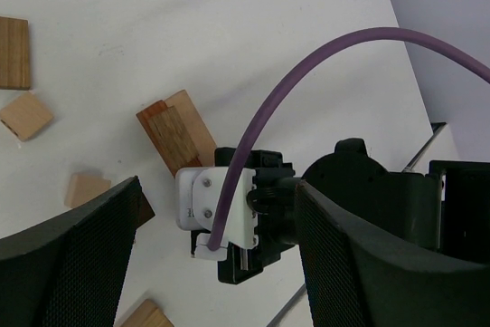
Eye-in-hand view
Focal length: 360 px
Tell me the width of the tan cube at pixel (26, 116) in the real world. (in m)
0.033 m

